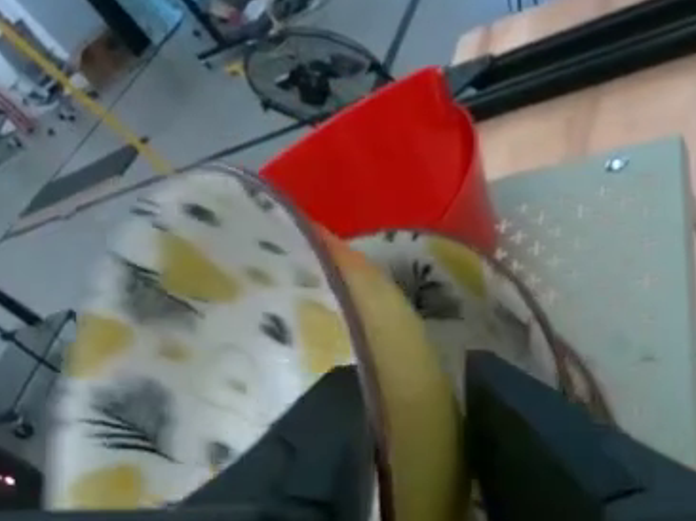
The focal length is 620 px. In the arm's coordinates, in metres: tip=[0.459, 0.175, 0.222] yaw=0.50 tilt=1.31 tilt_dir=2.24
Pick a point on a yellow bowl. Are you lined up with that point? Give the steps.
Yellow bowl: pixel (411, 415)
Where the gripper would land if lowered straight down: (411, 372)
Offset right in the image ≈ 0.005 m
Offset up in the image ≈ -0.021 m
Image right, in the arm's axes = (cos(yaw), sin(yaw)) = (cos(0.50), sin(0.50)) = (0.878, 0.479)
Image up, in the arm's axes = (-sin(yaw), cos(yaw)) = (-0.479, 0.878)
Move = offset right × image right + offset up × image up = 0.005 × (0.878, 0.479) + (-0.021) × (-0.479, 0.878) = (0.014, -0.016) m
New position = tip + move = (0.459, 0.175) + (0.014, -0.016) = (0.473, 0.159) m
Length of the move = √(0.014² + (-0.016)²) = 0.021 m
Lined up (within 0.02 m)? 0.021 ≥ 0.02, so no
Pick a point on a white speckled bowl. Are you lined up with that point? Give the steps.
White speckled bowl: pixel (189, 345)
Where the gripper would land if lowered straight down: (411, 372)
Offset right in the image ≈ -0.057 m
Offset up in the image ≈ 0.033 m
Image right, in the arm's axes = (cos(yaw), sin(yaw)) = (cos(0.50), sin(0.50)) = (0.878, 0.479)
Image up, in the arm's axes = (-sin(yaw), cos(yaw)) = (-0.479, 0.878)
Move = offset right × image right + offset up × image up = -0.057 × (0.878, 0.479) + 0.033 × (-0.479, 0.878) = (-0.066, 0.002) m
New position = tip + move = (0.459, 0.175) + (-0.066, 0.002) = (0.393, 0.177) m
Length of the move = √((-0.066)² + 0.002²) = 0.066 m
Lined up (within 0.02 m)? 0.066 ≥ 0.02, so no
